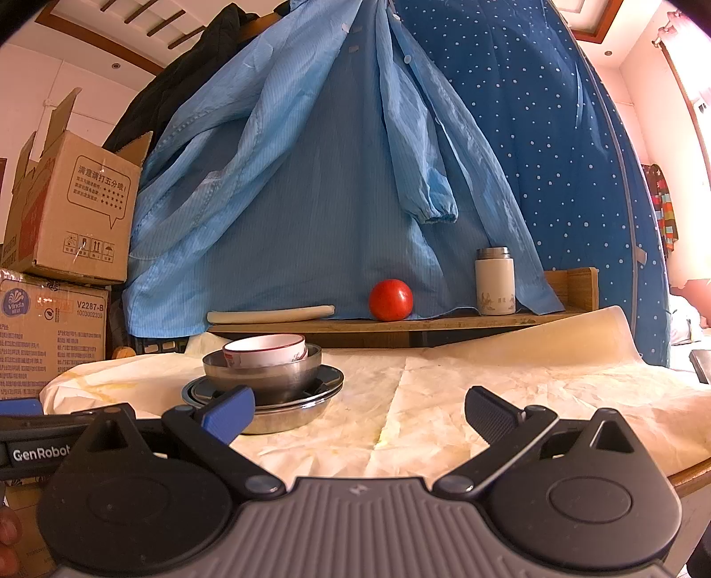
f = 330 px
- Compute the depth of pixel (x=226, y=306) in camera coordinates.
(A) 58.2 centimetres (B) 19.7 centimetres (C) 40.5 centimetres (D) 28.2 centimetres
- (A)
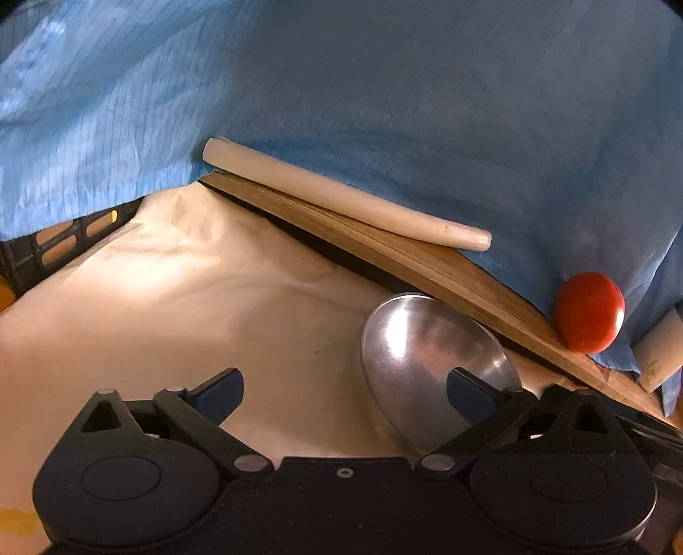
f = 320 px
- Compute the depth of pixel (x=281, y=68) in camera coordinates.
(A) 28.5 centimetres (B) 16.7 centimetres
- (B)
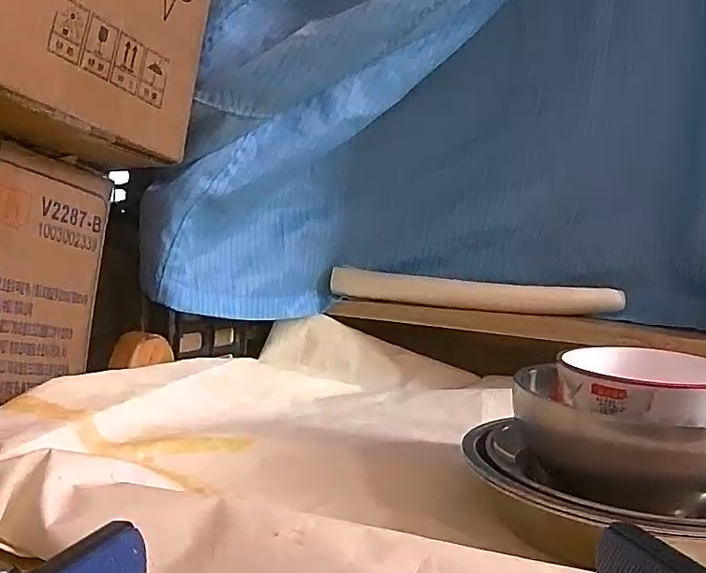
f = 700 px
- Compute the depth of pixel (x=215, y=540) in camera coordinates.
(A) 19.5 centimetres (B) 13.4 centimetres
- (A)
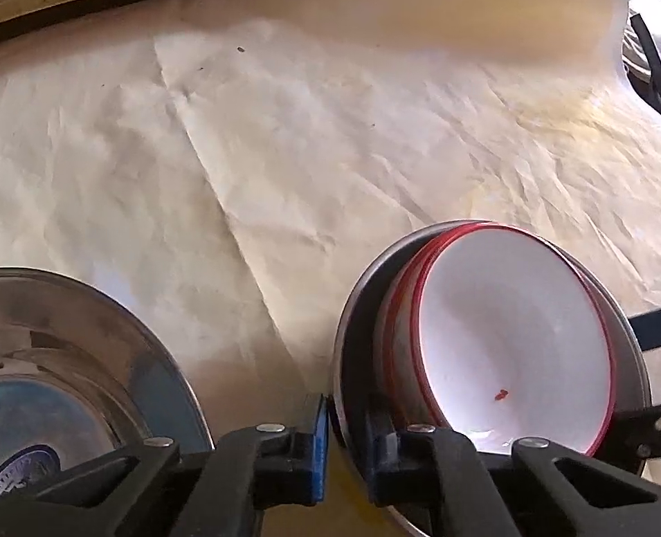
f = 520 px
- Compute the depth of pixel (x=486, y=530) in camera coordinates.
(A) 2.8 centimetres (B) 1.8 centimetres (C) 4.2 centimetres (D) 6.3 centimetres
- (D)
